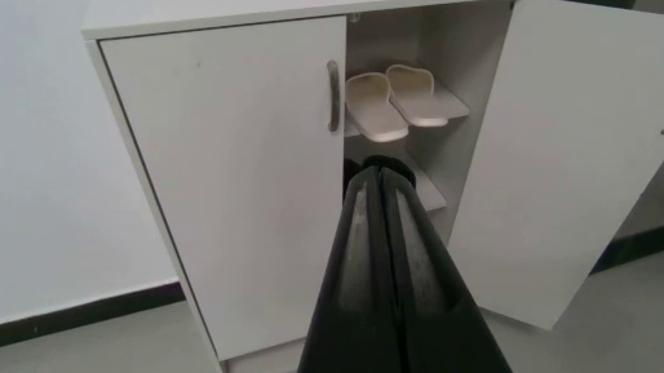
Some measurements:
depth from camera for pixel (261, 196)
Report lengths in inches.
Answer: 23.6
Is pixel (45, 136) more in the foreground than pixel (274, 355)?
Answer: yes
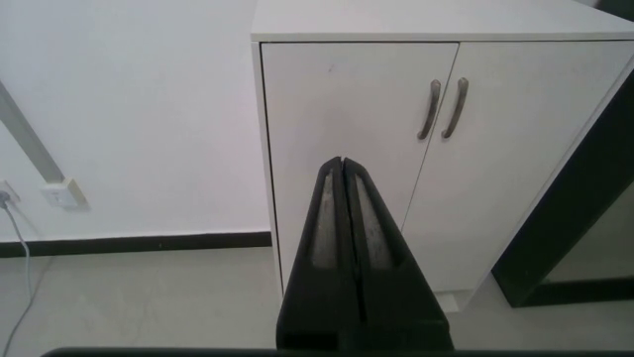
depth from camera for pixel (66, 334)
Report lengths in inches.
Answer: 36.2
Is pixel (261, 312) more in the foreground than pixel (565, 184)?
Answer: no
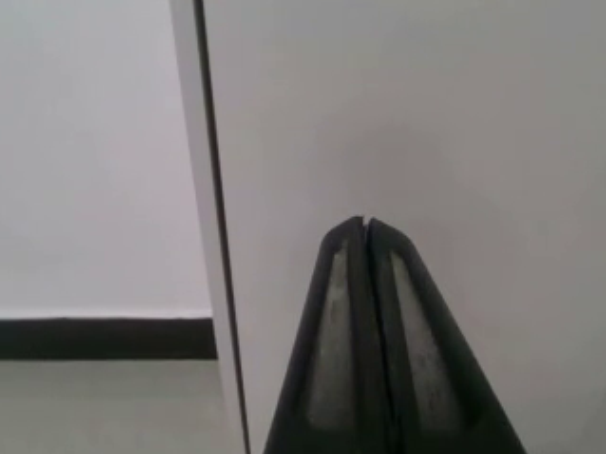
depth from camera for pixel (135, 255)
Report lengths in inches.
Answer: 28.3
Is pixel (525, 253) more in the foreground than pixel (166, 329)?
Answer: yes
